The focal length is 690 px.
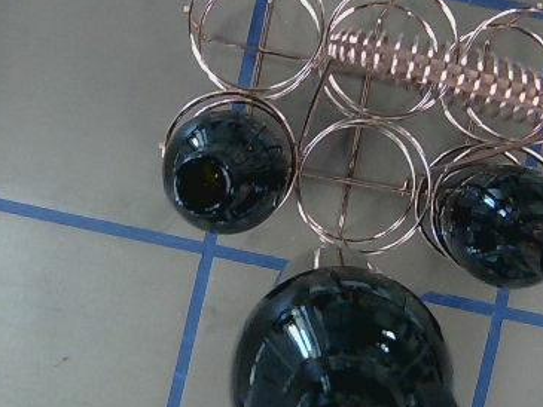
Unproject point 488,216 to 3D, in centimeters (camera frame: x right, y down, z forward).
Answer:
(12.2, 0.7, 38.1)

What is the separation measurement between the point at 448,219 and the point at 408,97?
0.16m

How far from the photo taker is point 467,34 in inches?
19.09

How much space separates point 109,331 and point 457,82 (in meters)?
0.42

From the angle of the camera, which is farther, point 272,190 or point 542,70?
point 542,70

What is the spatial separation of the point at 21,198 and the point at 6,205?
0.044 ft

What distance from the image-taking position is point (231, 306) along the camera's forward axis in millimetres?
560

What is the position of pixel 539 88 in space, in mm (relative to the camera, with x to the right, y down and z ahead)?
(88, -38, 221)

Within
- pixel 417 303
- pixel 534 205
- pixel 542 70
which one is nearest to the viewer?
pixel 417 303

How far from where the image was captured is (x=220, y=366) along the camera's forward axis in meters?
0.56

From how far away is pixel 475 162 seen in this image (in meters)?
0.45

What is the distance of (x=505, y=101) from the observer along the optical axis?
22.3cm

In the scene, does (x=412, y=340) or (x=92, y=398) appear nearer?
(x=412, y=340)

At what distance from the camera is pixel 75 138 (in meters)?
0.56

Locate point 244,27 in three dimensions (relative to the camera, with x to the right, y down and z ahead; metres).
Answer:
(-0.021, -0.141, 0.544)

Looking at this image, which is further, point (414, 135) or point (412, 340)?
point (414, 135)

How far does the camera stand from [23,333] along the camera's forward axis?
567 mm

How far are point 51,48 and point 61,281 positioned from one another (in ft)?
0.61

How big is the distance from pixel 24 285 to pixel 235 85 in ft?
0.77

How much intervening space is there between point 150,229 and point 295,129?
0.461 feet

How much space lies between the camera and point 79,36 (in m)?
0.55

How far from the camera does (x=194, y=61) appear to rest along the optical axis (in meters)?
0.55

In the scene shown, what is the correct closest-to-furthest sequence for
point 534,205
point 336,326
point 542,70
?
point 336,326
point 534,205
point 542,70
